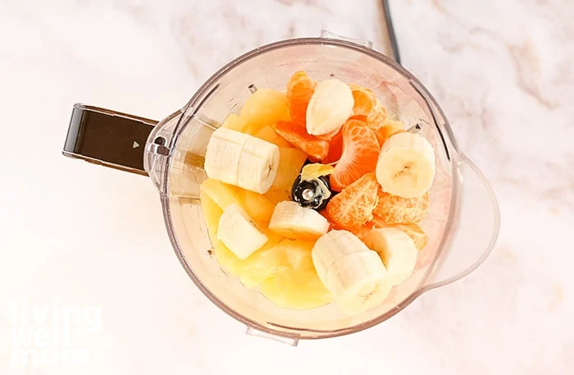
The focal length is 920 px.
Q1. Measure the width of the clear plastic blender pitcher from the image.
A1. Around 18.5 centimeters

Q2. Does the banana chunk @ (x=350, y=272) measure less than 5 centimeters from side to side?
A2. Yes

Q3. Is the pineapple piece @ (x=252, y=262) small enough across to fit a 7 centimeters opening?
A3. Yes

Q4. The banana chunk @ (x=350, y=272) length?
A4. Around 4.8 centimeters

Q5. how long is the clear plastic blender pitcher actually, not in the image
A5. Around 26.1 centimeters

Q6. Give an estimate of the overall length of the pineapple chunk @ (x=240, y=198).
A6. Around 4.5 centimeters

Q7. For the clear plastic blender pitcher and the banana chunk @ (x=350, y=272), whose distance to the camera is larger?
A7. The clear plastic blender pitcher

